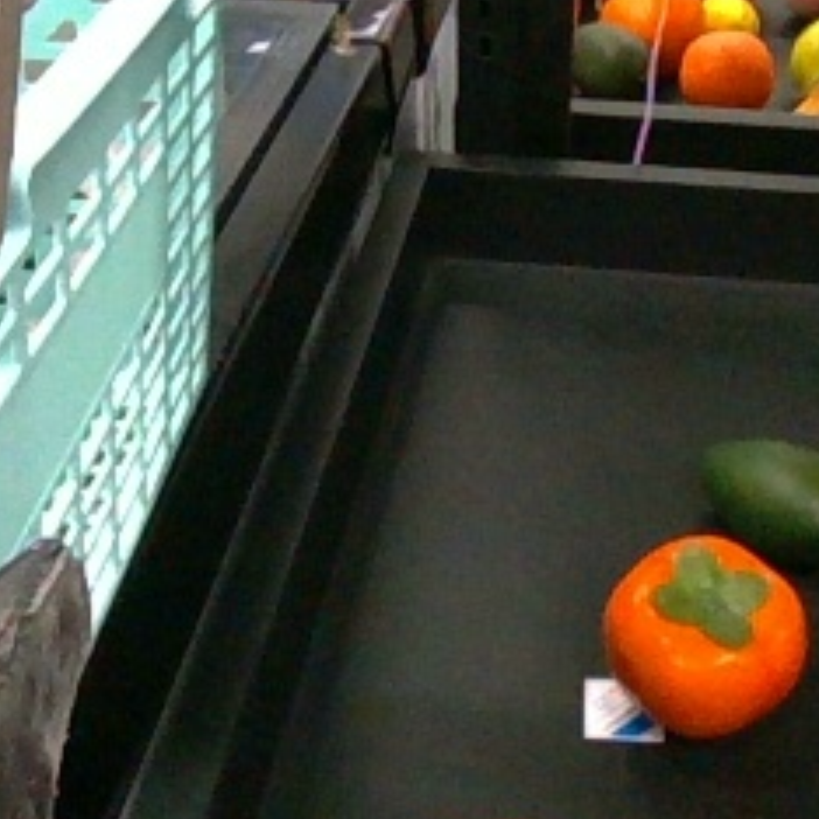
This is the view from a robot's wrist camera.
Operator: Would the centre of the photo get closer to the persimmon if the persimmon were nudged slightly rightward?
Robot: no
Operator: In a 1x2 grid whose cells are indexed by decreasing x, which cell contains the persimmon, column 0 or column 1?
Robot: column 0
